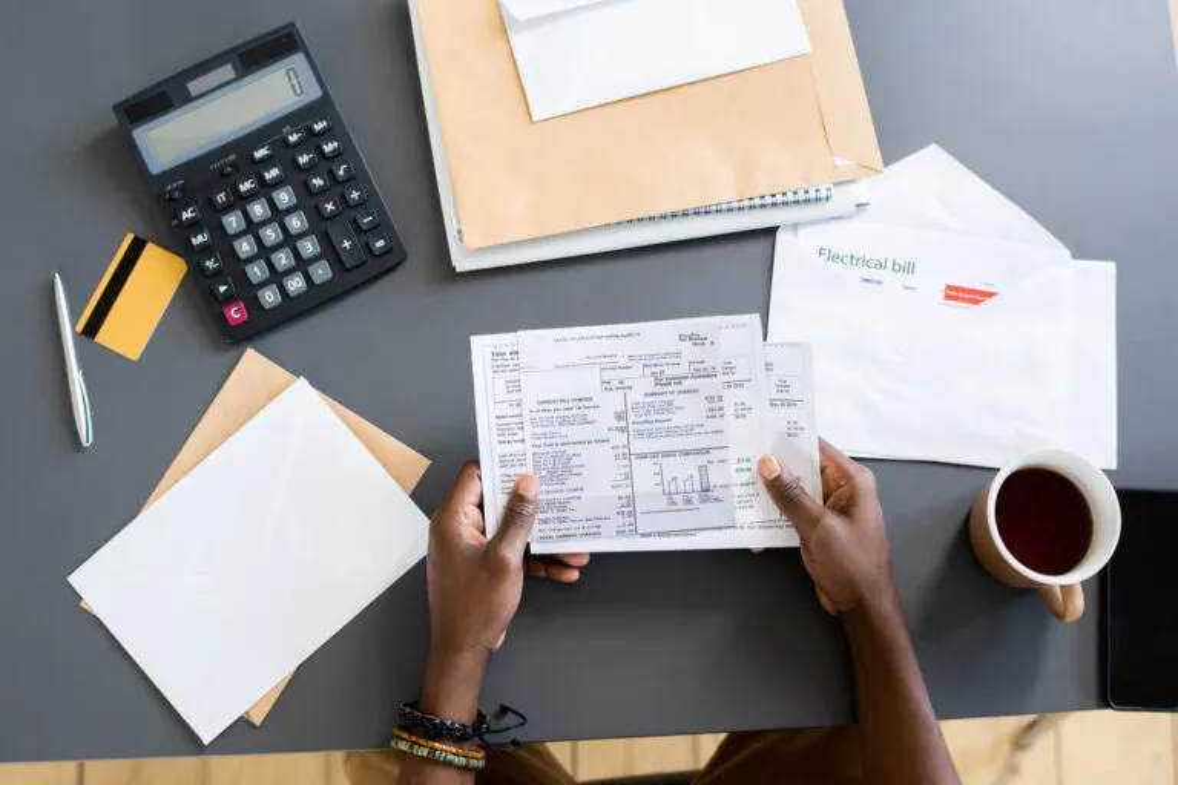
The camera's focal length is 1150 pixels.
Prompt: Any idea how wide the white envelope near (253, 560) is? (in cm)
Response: 16.0 centimetres

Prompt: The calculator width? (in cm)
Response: 15.1 centimetres

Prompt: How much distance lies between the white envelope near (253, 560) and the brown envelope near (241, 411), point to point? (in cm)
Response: 11.2 centimetres

